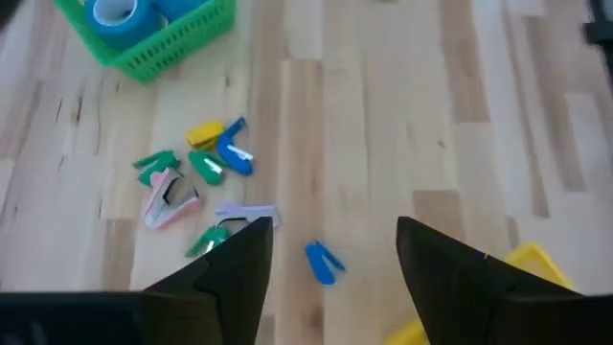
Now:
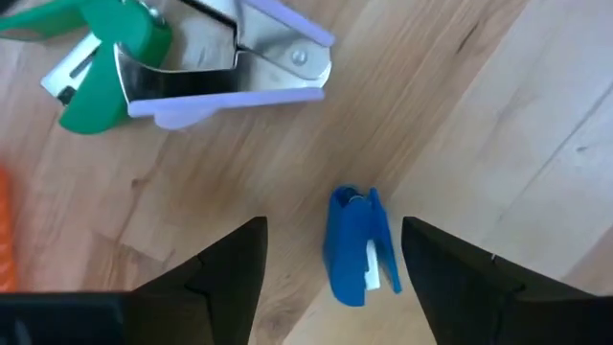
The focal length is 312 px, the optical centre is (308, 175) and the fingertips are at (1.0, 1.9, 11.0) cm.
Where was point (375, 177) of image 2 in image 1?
[315, 236]
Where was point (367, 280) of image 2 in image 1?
[330, 270]
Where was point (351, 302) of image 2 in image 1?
[330, 282]
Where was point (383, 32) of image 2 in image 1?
[287, 195]
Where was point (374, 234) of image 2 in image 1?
[323, 253]
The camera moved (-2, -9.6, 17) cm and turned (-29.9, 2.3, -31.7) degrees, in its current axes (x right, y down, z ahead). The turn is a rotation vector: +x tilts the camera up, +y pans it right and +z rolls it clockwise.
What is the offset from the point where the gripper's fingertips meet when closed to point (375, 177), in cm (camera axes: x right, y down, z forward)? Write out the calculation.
In image 1: (315, 236)
Lens distortion: small
Corrected for the turn = (315, 236) rotated by (29.9, -2.3, 31.7) degrees = (315, 68)
Disparity in y = 68 - 177 = -109 px
Pixels from centre = 68 - 175 = -107 px
Depth = (focal length * move down - pixels from centre * move ahead) / disparity = (312 * (-9.6) - (-107) * 17) / (-109) = (-2995.2 - (-1819)) / (-109) = -1176.2 / (-109) = 10.8 cm
Right of the camera = (x - centre x) * depth / focal length = (375 - 308) * 10.8 / 312 = 2.3 cm
Down from the camera = (y - centre y) * depth / focal length = (177 - 175) * 10.8 / 312 = 0.1 cm
From the fingertips = (right, down, depth) - fingertips = (2.3, 0.1, 10.8) - (1.0, 1.9, 11.0) = (1.3, -1.8, -0.2) cm
Between the fingers? maybe
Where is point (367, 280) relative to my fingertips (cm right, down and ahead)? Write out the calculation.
In image 1: (330, 270)
Lens distortion: small
Corrected for the turn = (330, 270) rotated by (29.9, -2.3, 31.7) degrees = (310, 105)
Disparity in y = 105 - 280 = -175 px
Pixels from centre = 105 - 175 = -70 px
Depth = (focal length * move down - pixels from centre * move ahead) / disparity = (312 * (-9.6) - (-70) * 17) / (-175) = (-2995.2 - (-1190)) / (-175) = -1805.2 / (-175) = 10.3 cm
Right of the camera = (x - centre x) * depth / focal length = (367 - 308) * 10.3 / 312 = 1.9 cm
Down from the camera = (y - centre y) * depth / focal length = (280 - 175) * 10.3 / 312 = 3.5 cm
From the fingertips = (right, down, depth) - fingertips = (1.9, 3.5, 10.3) - (1.0, 1.9, 11.0) = (0.9, 1.6, -0.7) cm
Between the fingers? maybe
